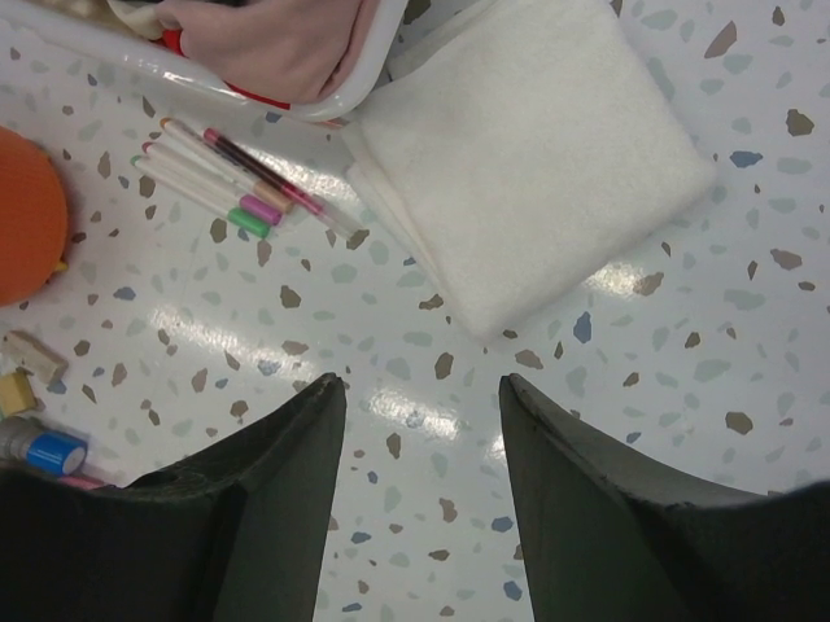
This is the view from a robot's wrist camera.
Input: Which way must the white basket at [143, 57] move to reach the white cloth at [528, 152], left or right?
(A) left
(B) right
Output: B
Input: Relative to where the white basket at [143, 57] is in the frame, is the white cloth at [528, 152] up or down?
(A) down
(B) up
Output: A
